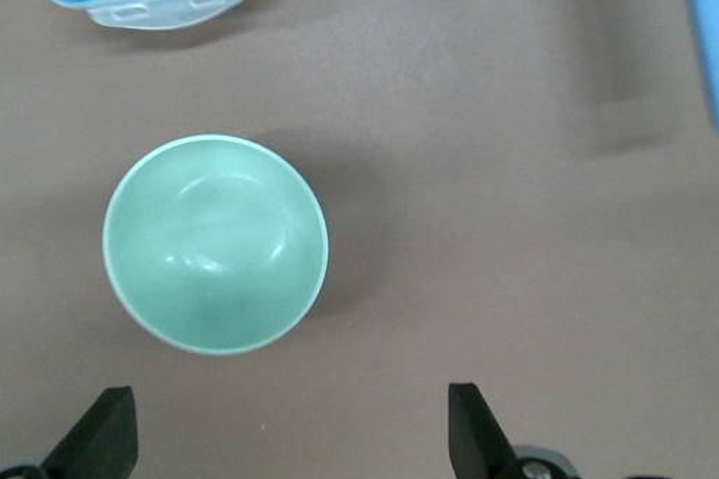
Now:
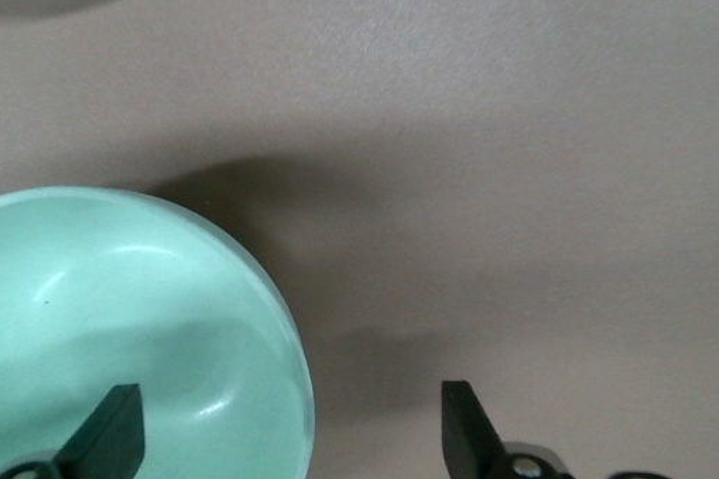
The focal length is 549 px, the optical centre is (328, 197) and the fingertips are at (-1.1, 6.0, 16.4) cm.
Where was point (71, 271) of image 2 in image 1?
[200, 182]
